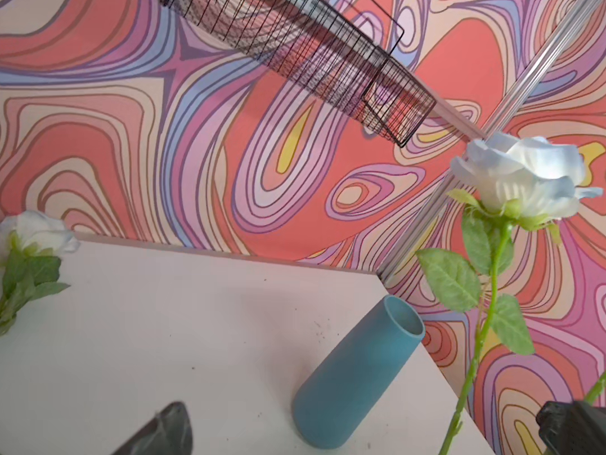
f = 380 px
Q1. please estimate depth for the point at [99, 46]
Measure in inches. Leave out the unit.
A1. 20.8

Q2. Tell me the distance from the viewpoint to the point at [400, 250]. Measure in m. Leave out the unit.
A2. 1.043

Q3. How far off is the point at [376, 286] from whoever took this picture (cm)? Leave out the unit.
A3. 97.9

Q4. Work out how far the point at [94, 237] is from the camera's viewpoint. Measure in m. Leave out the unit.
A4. 0.669

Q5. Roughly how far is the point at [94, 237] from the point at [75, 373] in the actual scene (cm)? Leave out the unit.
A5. 24.2

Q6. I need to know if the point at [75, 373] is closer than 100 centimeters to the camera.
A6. Yes.

